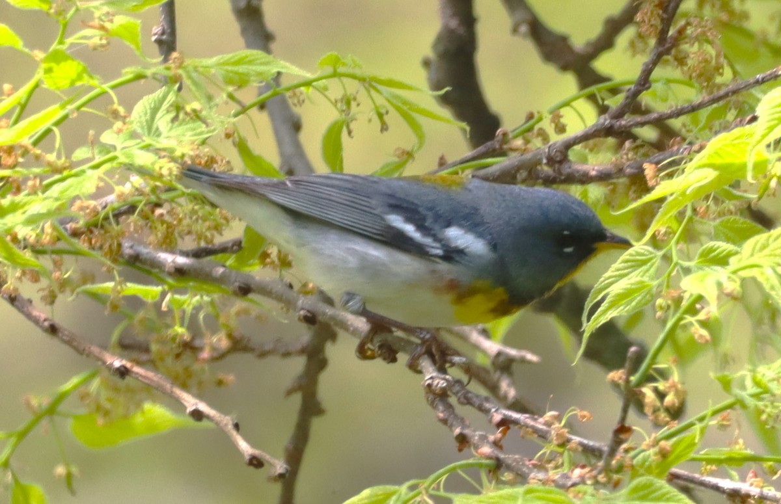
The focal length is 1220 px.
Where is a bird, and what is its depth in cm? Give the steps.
Pixel: (416, 239)
Opposite edges: (185, 183), (629, 246)
Apparent size = √((629 − 185)² + (246 − 183)²) = 448 px
Physical size ≈ 10.5 cm
Distance from the camera = focal length × physical size / apparent size = 1220 × 10.5 / 448 = 28.6 cm
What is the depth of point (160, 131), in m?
0.224
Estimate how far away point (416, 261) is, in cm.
28.3
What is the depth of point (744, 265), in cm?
18.5
